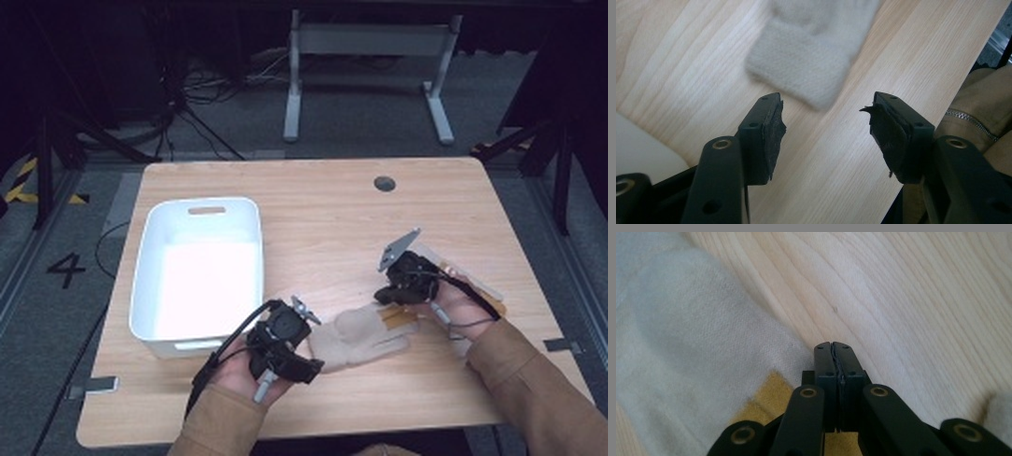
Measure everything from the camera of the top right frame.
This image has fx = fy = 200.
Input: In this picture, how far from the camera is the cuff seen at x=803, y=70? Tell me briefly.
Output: Relative to the camera, the cuff seen at x=803, y=70 sits at a depth of 161 millimetres.
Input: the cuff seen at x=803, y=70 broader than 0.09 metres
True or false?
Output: false
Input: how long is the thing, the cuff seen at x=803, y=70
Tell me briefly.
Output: The physical length of the cuff seen at x=803, y=70 comes to roughly 82 millimetres.
